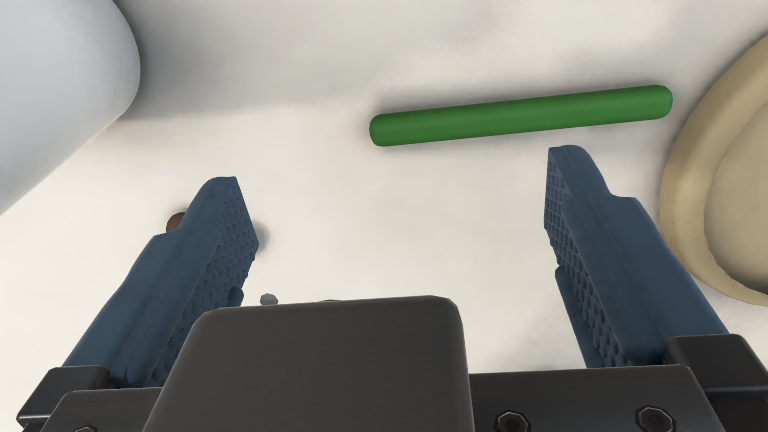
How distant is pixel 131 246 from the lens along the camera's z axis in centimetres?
25.5

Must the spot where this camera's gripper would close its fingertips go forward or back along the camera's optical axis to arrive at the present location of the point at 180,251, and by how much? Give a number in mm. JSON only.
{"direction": "back", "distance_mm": 33}

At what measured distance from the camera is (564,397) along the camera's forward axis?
0.221 feet

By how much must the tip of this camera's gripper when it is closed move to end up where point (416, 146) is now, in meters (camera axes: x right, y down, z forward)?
(0.012, -0.025, 0.060)

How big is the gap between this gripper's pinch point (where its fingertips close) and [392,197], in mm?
75

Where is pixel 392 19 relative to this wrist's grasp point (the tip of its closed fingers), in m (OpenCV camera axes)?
(0.001, -0.069, 0.030)

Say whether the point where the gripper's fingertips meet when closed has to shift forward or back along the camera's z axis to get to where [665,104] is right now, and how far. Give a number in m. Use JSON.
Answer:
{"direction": "forward", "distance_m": 0.033}

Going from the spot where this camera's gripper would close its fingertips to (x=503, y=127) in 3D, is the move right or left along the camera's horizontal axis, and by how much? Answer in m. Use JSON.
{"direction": "right", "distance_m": 0.045}

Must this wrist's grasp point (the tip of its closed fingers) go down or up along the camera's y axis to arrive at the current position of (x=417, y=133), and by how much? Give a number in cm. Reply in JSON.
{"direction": "up", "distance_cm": 2.8}

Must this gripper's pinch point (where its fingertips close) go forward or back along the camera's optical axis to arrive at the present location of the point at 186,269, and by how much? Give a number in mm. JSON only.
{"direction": "back", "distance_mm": 39}

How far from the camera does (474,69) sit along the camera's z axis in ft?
0.65

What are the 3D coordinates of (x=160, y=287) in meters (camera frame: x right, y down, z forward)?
(-0.051, 0.016, 0.114)

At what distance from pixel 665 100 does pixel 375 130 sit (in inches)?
4.43

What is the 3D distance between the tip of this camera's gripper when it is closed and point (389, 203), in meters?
0.08

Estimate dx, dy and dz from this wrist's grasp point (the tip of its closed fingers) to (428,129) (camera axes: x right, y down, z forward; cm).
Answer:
(1.5, -3.0, 4.2)

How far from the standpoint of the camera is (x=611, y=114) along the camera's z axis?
0.19 meters

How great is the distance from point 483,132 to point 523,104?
0.061 feet

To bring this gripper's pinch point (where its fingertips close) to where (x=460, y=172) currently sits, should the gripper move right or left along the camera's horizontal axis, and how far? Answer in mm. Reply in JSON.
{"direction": "right", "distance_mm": 32}

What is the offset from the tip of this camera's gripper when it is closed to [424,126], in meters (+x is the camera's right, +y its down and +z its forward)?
(0.014, -0.031, 0.042)
